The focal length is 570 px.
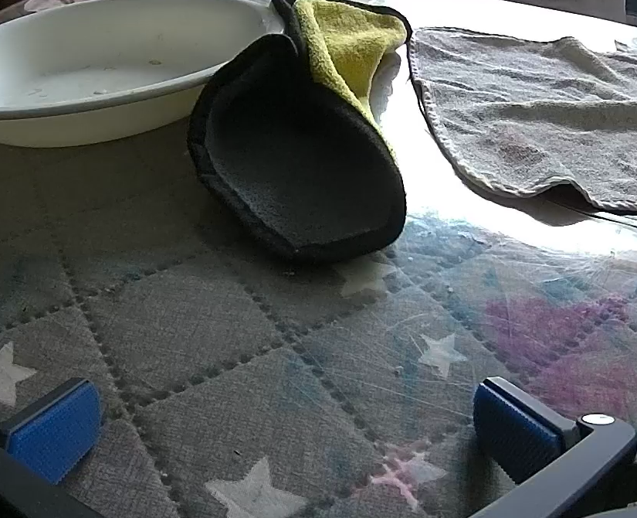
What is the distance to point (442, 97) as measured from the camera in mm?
340

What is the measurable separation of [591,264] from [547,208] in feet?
0.135

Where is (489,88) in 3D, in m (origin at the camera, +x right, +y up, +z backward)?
(0.114, 0.112, -0.361)

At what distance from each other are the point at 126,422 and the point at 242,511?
4.3 centimetres

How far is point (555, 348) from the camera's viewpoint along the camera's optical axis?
0.174m

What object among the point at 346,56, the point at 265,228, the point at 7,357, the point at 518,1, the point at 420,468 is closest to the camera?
the point at 420,468

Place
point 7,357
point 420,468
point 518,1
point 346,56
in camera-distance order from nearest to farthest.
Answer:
point 420,468 < point 7,357 < point 346,56 < point 518,1

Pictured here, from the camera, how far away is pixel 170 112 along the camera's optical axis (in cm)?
26.2

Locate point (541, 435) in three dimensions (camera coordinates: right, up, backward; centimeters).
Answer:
(4.2, -3.3, -10.0)

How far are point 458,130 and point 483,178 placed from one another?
5.5 centimetres

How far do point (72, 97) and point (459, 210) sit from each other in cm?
23.7

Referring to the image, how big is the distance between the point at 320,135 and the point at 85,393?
0.150 metres

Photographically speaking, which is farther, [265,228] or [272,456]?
[265,228]

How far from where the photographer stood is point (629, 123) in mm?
331

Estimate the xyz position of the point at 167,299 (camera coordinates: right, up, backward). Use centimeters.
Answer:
(-5.0, -1.4, -18.9)

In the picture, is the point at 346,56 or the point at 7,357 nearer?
the point at 7,357

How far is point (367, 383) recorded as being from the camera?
16.3 cm

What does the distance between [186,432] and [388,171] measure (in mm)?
118

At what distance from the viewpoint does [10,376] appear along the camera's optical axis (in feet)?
0.517

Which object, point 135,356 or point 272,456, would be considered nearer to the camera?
point 272,456

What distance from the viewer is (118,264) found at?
203mm

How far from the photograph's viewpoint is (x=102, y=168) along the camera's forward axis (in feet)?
0.845

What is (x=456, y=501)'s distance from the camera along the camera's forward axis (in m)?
0.132
